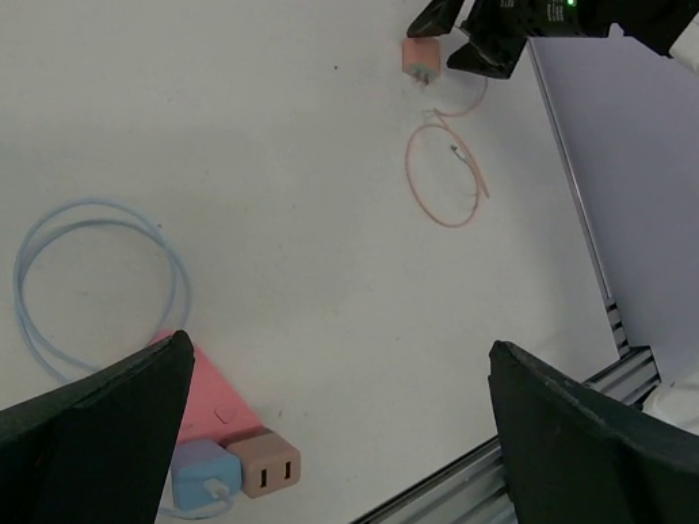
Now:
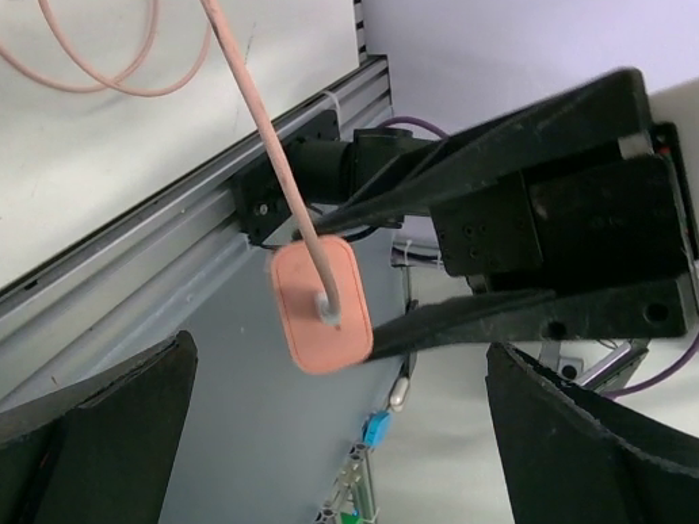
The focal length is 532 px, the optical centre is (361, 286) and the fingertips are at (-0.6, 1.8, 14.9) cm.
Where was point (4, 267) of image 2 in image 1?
[355, 507]
